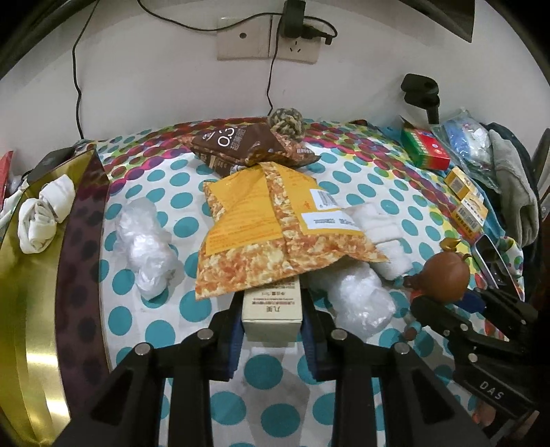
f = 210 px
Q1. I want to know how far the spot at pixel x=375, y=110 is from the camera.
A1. 349 mm

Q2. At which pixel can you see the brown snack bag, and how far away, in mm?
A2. x=241, y=144, 196 mm

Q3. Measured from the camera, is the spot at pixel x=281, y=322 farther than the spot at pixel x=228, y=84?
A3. no

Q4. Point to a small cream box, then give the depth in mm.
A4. x=272, y=311, 94 mm

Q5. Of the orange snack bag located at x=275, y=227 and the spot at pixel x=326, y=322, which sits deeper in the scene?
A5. the orange snack bag located at x=275, y=227

